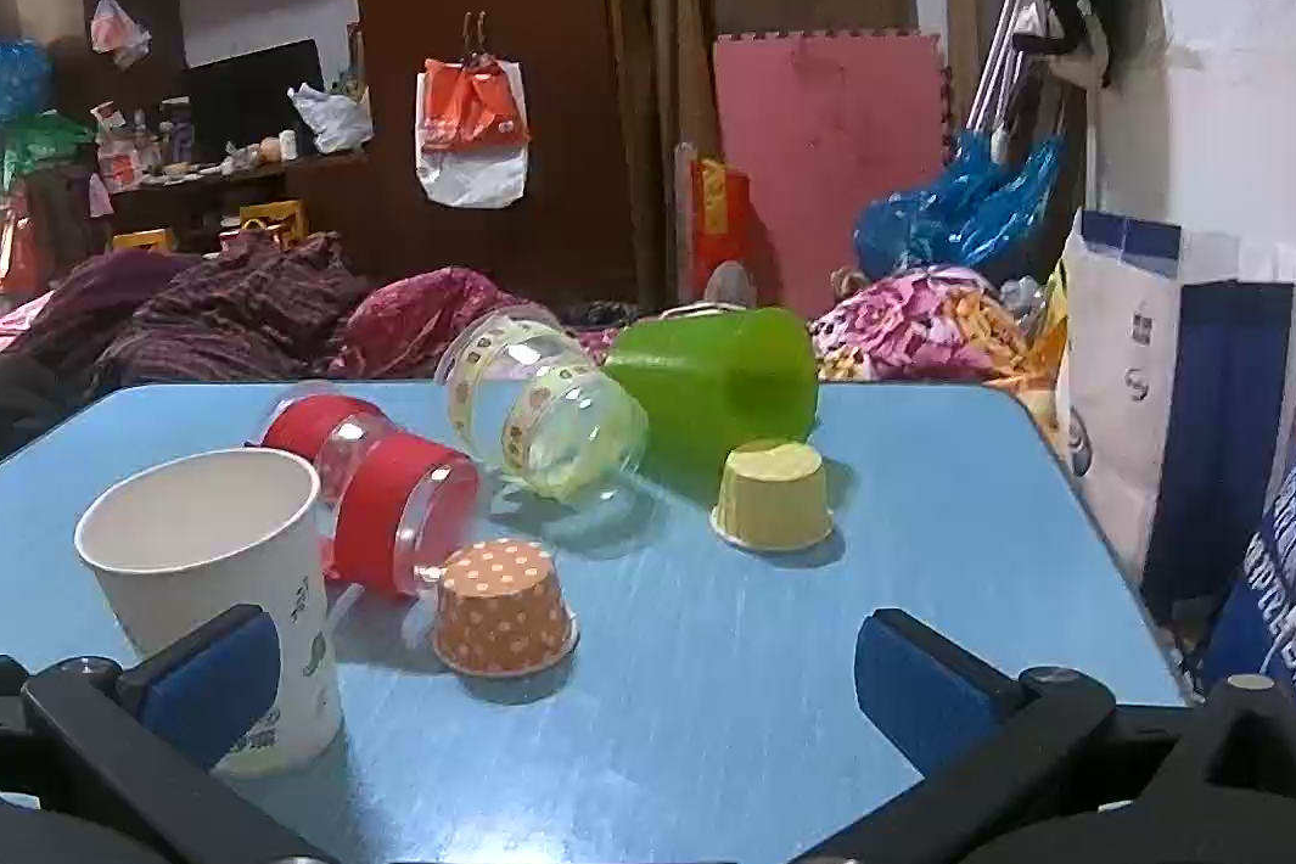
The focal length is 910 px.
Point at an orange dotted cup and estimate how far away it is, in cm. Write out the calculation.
Location: (503, 611)
Edge pixels: (505, 539), (505, 678)
Size in the image = 678 − 539 = 139 px
Physical size ≈ 4.5 cm
Depth = focal length × physical size ÷ size in the image = 910 × 4.5 ÷ 139 = 29.5 cm
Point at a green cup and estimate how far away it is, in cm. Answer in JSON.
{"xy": [718, 381], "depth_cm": 36.6}
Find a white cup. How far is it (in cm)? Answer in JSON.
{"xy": [198, 508], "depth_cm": 25.5}
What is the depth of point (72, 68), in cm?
273.0
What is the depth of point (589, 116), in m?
2.343
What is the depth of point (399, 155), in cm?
252.1
